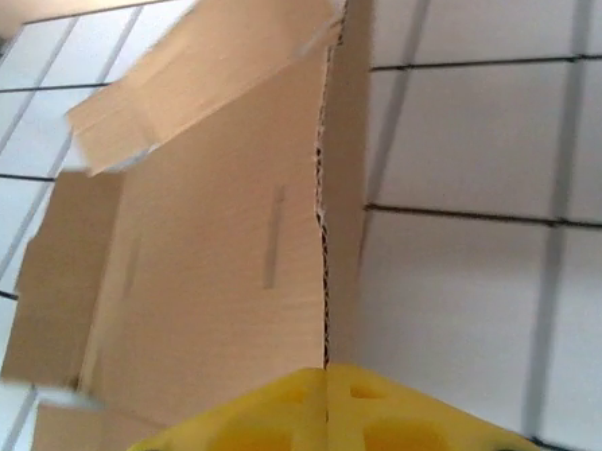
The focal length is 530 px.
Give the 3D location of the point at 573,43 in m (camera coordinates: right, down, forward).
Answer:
(0.152, -0.101, 0.287)

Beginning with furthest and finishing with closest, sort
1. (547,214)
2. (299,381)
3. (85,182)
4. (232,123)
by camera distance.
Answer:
(85,182) > (232,123) > (547,214) > (299,381)

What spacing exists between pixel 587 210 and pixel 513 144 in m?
0.05

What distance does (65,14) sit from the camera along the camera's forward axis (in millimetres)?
577

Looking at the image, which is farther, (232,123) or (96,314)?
(96,314)

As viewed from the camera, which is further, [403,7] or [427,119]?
[403,7]

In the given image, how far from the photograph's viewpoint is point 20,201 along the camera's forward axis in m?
0.46

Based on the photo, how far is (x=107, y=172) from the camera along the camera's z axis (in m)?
0.38

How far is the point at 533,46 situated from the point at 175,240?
23.5 cm

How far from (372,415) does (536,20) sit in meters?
0.30

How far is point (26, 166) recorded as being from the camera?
19.00 inches

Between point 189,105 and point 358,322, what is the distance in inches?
6.04

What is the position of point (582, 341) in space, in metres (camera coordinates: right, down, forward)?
(0.121, 0.050, 0.226)

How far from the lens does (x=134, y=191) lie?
356 millimetres

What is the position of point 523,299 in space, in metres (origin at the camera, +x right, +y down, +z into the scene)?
(0.103, 0.034, 0.244)

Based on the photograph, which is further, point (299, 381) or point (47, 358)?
point (47, 358)

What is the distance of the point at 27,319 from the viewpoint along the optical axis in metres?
0.37

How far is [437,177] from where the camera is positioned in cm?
29.1

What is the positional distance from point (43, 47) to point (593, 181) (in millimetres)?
556

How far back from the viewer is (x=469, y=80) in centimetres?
30.8

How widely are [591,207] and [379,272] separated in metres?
0.11

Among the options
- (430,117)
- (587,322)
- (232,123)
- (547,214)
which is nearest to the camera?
(587,322)

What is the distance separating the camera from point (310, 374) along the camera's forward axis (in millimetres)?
87
